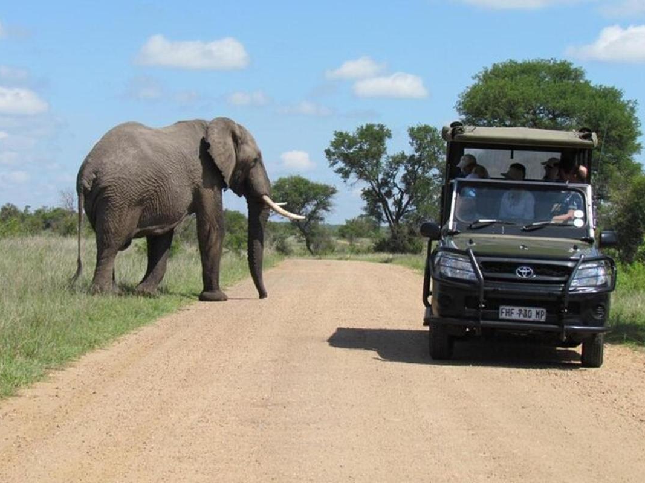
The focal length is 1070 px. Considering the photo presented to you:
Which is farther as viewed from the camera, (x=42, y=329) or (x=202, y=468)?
(x=42, y=329)

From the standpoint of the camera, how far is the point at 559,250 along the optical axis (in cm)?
1103

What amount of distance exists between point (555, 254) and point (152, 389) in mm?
4338

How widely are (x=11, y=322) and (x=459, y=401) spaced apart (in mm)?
5272

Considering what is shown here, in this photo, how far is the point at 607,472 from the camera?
21.9ft

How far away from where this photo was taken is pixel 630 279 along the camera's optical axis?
70.3 feet

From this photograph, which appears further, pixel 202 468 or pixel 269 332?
pixel 269 332

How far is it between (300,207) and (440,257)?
64.6 meters

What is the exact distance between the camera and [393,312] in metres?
16.7

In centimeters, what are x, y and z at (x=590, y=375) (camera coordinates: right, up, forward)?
(269, -135, 1075)

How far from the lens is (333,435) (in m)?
7.52

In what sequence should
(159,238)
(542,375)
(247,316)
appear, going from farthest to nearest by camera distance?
(159,238) > (247,316) > (542,375)

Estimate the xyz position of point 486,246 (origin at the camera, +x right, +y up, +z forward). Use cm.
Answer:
(171, -5, 1110)

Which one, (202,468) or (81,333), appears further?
(81,333)

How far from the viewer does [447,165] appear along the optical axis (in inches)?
540

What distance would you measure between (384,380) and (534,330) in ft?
5.95

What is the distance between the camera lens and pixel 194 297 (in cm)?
1870

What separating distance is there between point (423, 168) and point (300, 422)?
60.3 metres

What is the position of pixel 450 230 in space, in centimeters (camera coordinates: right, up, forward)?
(142, 12, 1189)

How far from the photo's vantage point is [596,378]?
1052cm

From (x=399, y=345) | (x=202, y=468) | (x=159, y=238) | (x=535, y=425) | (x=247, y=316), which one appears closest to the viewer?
(x=202, y=468)

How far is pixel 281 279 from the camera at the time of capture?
2531cm

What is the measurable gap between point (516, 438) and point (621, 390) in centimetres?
266
